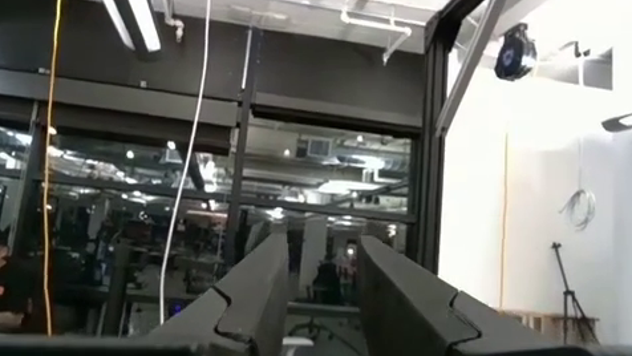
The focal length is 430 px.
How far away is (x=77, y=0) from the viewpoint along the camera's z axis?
318.7 centimetres

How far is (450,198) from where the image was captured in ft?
11.432

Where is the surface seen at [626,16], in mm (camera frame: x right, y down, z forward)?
(2214, -1159, 3258)

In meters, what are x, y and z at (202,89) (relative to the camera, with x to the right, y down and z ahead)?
(-0.898, -0.694, 3.317)

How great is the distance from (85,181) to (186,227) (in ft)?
2.927

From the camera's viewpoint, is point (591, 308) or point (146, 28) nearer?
point (146, 28)

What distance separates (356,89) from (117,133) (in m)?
1.967

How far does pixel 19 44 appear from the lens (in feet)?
9.961

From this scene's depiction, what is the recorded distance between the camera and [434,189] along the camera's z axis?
0.809 m

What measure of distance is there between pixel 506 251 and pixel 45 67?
12.509 ft

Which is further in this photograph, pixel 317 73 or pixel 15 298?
pixel 317 73

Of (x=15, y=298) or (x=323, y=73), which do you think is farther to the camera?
(x=323, y=73)

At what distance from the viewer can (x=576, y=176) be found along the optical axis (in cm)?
357.1

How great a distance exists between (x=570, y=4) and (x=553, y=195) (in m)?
1.413

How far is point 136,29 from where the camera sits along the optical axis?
1.952 meters

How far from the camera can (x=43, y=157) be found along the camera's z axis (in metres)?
3.147

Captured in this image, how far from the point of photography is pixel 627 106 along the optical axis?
3.174 meters

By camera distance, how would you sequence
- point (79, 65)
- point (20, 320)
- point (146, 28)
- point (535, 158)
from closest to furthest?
1. point (146, 28)
2. point (20, 320)
3. point (79, 65)
4. point (535, 158)

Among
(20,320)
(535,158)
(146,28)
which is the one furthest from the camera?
(535,158)

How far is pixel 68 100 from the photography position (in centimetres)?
309.0

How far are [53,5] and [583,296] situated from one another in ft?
15.240

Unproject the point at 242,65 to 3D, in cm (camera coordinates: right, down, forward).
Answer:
(-60.8, -91.5, 347.0)

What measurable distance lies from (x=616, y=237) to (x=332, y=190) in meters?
2.137
